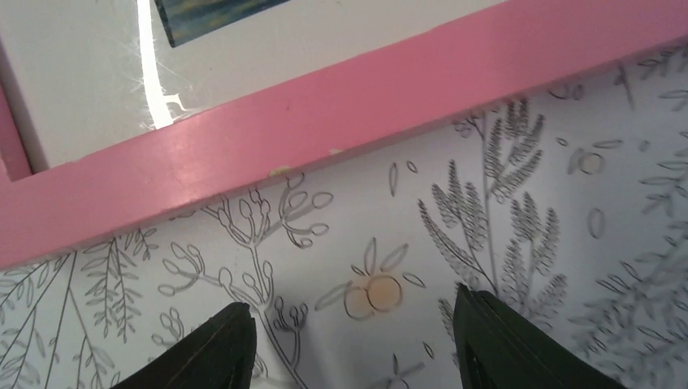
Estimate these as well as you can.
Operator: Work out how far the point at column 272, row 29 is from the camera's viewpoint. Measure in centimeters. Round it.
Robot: 10 centimeters.
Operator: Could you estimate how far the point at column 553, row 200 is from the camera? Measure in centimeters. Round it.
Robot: 10 centimeters.
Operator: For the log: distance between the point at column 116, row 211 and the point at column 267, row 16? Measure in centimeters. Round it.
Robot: 6 centimeters.
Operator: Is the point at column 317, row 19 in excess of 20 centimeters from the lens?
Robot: No.
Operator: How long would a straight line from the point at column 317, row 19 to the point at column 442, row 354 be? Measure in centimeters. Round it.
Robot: 10 centimeters.
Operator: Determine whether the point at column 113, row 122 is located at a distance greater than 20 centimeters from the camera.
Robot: No.
